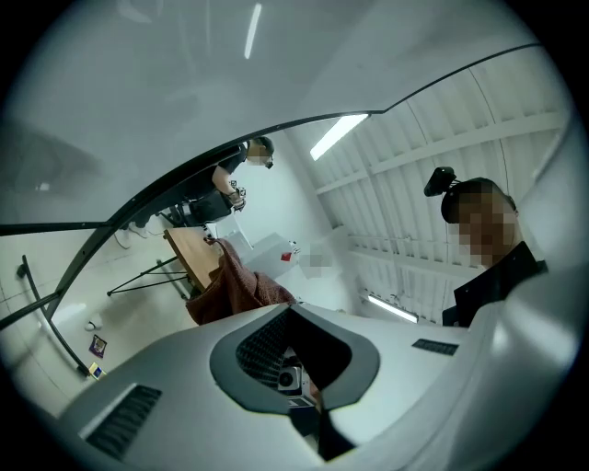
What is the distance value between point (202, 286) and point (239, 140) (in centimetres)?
66.9

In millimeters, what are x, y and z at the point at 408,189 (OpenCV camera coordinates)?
(1473, -532, 1420)

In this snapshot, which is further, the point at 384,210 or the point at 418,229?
the point at 384,210

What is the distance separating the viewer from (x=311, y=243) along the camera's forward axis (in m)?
2.87

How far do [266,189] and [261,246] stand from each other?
1.12 m

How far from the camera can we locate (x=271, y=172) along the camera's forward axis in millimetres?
2577

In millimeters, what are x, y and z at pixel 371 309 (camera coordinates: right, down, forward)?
(2293, 2257, 3387)

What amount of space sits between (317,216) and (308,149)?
4.719ft

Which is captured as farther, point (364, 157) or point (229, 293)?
point (364, 157)

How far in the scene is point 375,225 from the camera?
2.24 metres

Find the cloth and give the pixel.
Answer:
(236,289)

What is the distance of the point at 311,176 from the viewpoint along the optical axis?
289.3cm

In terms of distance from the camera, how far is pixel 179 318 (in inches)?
41.76

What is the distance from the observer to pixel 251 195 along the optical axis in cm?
245.9

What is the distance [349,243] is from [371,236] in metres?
0.75

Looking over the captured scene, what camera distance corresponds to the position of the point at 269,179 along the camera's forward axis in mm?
2563

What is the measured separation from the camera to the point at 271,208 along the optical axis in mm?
2599

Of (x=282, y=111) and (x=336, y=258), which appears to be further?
(x=336, y=258)
